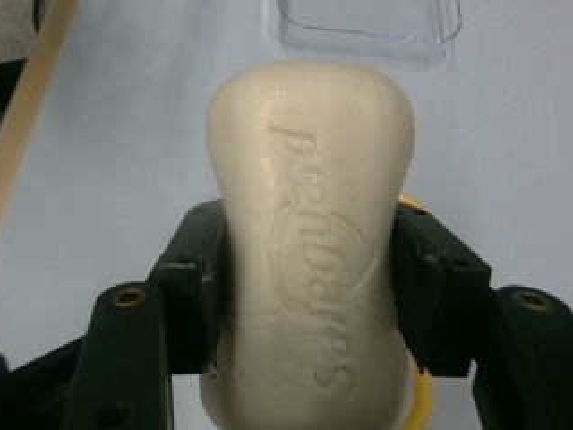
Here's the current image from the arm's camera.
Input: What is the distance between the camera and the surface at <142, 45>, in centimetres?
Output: 27.2cm.
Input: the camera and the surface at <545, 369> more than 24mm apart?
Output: Yes.
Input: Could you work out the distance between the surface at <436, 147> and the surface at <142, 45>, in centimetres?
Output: 22.1cm.
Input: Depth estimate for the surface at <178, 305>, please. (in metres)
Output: 0.069m.
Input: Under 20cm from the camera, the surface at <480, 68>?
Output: No.
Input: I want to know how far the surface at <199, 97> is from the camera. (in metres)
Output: 0.266m.
